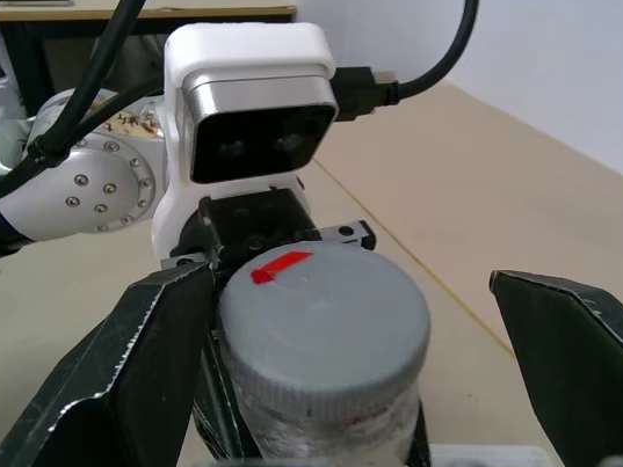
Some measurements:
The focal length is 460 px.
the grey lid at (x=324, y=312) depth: 0.10 m
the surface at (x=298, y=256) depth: 0.12 m
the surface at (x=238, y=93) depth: 0.12 m
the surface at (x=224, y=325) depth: 0.10 m
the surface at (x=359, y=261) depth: 0.12 m
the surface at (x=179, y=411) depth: 0.08 m
